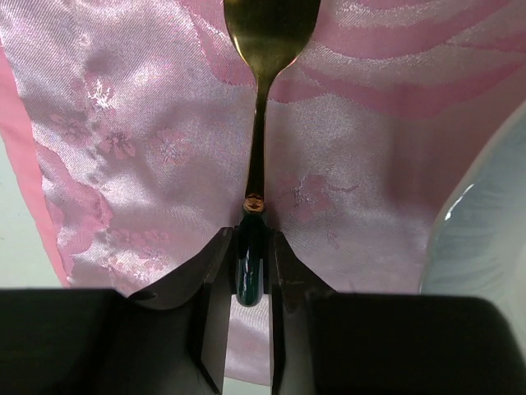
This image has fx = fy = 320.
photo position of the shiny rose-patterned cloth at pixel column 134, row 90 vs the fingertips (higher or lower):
Higher
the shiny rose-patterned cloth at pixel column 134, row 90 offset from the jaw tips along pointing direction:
23mm
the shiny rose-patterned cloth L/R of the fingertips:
Left
